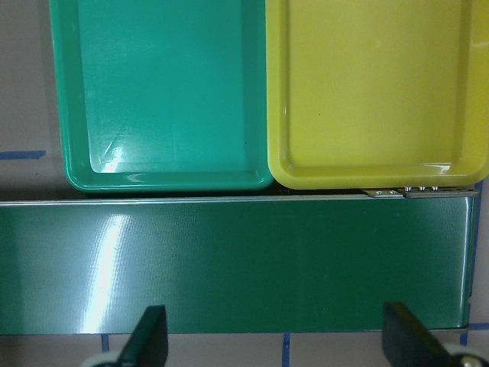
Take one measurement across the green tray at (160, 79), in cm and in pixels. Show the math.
Real size ≈ 23.8 cm
Opposite edges: (58, 96), (265, 93)
Size in pixels = √((265 − 58)² + (96 − 93)²) = 207 px
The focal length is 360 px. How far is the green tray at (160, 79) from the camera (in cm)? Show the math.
Distance from the camera = focal length × real size / size in pixels = 360 × 23.8 / 207 = 41.4 cm
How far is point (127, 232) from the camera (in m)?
0.384
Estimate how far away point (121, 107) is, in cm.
42.9
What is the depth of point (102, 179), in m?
0.430
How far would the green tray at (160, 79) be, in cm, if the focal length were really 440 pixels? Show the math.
Distance from the camera = focal length × real size / size in pixels = 440 × 23.8 / 207 = 50.6 cm
